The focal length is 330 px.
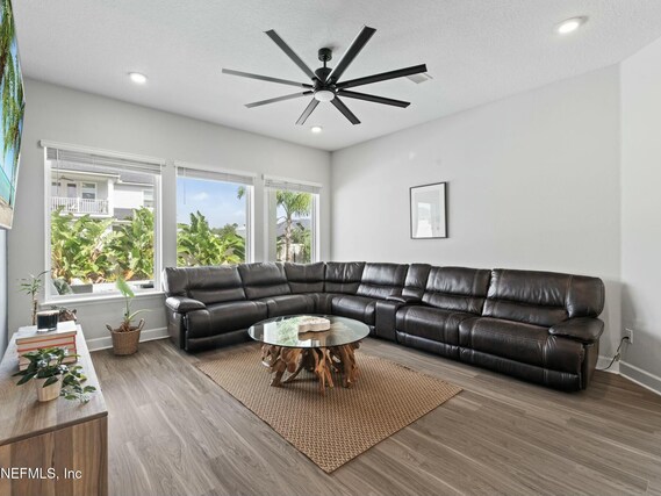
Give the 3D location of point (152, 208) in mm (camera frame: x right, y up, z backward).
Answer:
(-2353, 522, -4278)

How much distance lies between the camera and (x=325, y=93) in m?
2.67

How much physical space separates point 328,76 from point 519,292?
9.50 feet

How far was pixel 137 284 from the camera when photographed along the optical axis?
4.19 m

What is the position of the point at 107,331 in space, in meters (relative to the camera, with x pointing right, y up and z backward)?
(-2.64, -0.99, -3.81)

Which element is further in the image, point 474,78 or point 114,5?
point 474,78

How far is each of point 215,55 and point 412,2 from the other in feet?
5.68

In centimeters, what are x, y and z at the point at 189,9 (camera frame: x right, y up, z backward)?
(-102, 173, -235)

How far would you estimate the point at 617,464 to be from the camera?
6.16ft

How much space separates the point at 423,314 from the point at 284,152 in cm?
352

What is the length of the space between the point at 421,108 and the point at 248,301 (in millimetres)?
3372

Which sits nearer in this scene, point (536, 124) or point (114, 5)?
point (114, 5)

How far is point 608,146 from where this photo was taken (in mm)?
3255

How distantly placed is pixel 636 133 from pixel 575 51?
93cm

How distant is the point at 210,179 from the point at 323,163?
88.4 inches

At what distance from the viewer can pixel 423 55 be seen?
296cm

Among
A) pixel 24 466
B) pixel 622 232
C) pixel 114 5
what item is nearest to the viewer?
pixel 24 466

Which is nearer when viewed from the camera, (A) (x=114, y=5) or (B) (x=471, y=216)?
(A) (x=114, y=5)

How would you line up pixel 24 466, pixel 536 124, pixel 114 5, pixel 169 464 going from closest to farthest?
1. pixel 24 466
2. pixel 169 464
3. pixel 114 5
4. pixel 536 124

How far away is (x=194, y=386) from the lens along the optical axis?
2836 mm

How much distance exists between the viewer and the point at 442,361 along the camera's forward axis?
3.45m

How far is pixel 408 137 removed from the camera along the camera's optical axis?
5.00 metres

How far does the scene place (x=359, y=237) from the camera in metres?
5.82
